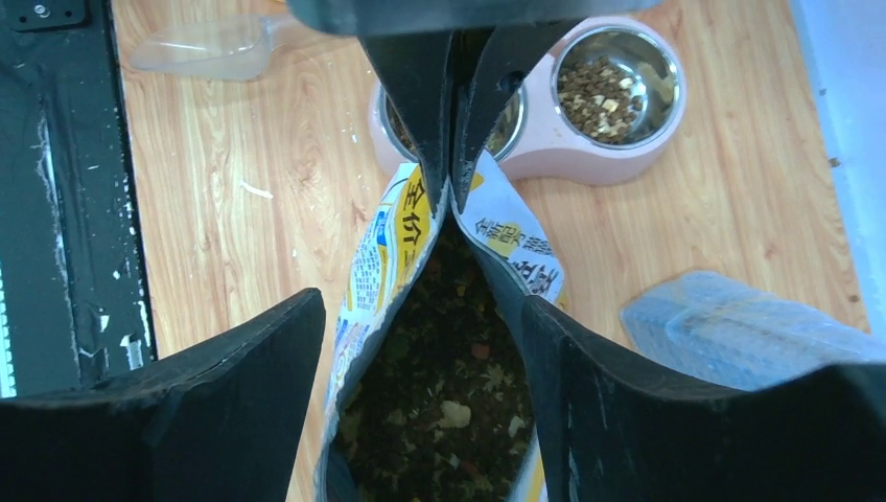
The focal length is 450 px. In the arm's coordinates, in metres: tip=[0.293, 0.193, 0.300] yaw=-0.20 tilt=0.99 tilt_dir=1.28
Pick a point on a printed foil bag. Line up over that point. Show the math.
Printed foil bag: pixel (360, 450)
Where the gripper would land: (398, 298)
Gap right in the image ≈ -0.027 m
Gap up in the image ≈ -0.092 m
Image right, in the arm's axes = (cos(yaw), sin(yaw)) = (cos(-0.20), sin(-0.20)) = (0.980, -0.199)
Image up, in the arm's axes = (-sin(yaw), cos(yaw)) = (0.199, 0.980)
Move = gap right × image right + gap up × image up = -0.027 × (0.980, -0.199) + (-0.092) × (0.199, 0.980) = (-0.045, -0.085) m
Goal = tip + move = (0.293, 0.193) + (-0.045, -0.085) = (0.248, 0.108) m
Distance to move = √((-0.045)² + (-0.085)²) = 0.096 m
Lined up before moving (within 0.02 m)? 0.096 ≥ 0.02, so no
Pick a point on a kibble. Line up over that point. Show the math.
Kibble: pixel (595, 84)
Where the gripper would land: (398, 298)
Gap right in the image ≈ 0.191 m
Gap up in the image ≈ 0.207 m
Image right, in the arm's axes = (cos(yaw), sin(yaw)) = (cos(-0.20), sin(-0.20)) = (0.980, -0.199)
Image up, in the arm's axes = (-sin(yaw), cos(yaw)) = (0.199, 0.980)
Move = gap right × image right + gap up × image up = 0.191 × (0.980, -0.199) + 0.207 × (0.199, 0.980) = (0.228, 0.165) m
Goal = tip + move = (0.293, 0.193) + (0.228, 0.165) = (0.521, 0.358) m
Distance to move = √(0.228² + 0.165²) = 0.281 m
Lined up before moving (within 0.02 m)? 0.281 ≥ 0.02, so no
